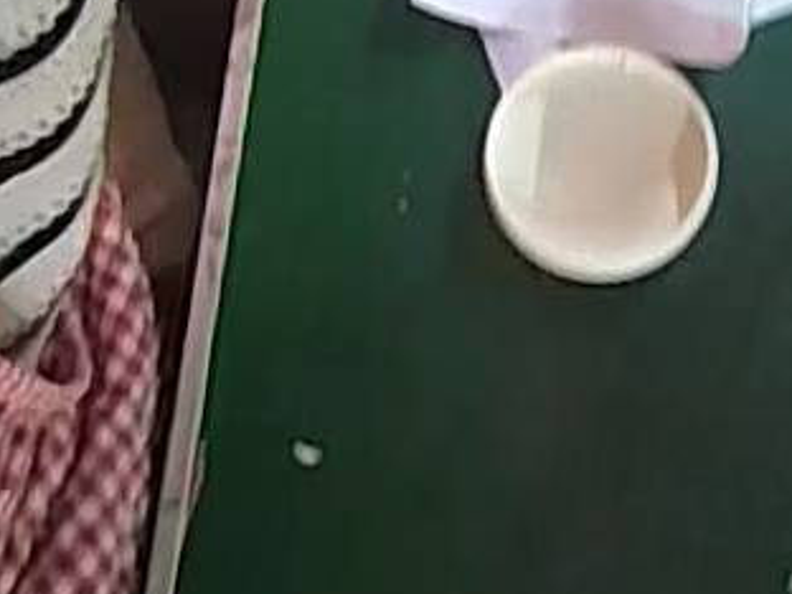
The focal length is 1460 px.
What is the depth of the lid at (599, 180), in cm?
51.4
